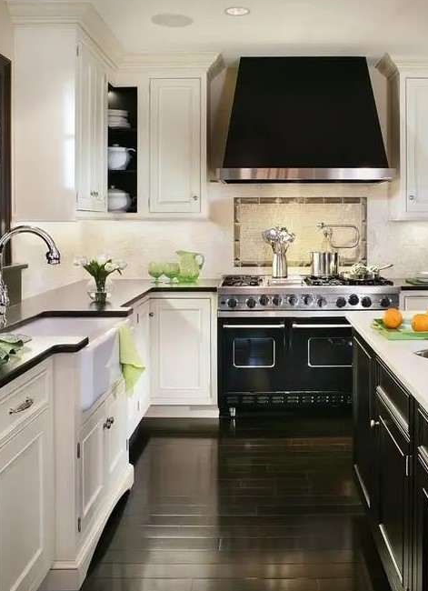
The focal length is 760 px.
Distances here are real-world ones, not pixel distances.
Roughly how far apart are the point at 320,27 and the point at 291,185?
4.62ft

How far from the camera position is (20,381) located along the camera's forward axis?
7.74 feet

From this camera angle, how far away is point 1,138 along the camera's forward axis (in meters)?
4.27

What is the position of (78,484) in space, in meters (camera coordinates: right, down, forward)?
(-0.51, 0.71, 2.81)

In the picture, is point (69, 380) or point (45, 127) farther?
point (45, 127)

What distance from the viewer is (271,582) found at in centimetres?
283

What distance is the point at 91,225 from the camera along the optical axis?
5901 millimetres

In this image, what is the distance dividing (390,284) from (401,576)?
3.20 metres

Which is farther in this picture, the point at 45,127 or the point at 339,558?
the point at 45,127

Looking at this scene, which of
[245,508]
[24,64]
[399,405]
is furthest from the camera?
[24,64]

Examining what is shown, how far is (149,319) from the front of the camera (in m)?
5.23

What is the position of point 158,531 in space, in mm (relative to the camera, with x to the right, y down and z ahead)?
(-244, 1038, 3305)

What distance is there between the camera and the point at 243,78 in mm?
5570

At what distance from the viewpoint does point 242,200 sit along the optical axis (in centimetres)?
594

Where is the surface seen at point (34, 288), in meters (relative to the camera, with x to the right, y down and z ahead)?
(-1.20, -0.05, 5.05)

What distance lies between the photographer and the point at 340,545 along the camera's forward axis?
3.17m

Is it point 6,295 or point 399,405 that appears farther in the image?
point 6,295

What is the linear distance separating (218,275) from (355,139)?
4.78 feet

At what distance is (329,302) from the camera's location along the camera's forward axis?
5287 mm

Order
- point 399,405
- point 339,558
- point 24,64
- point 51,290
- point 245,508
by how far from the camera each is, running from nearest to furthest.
point 399,405
point 339,558
point 245,508
point 24,64
point 51,290

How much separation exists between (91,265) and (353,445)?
1.83 m

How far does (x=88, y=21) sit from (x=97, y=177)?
38.5 inches

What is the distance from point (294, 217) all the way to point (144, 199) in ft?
3.98
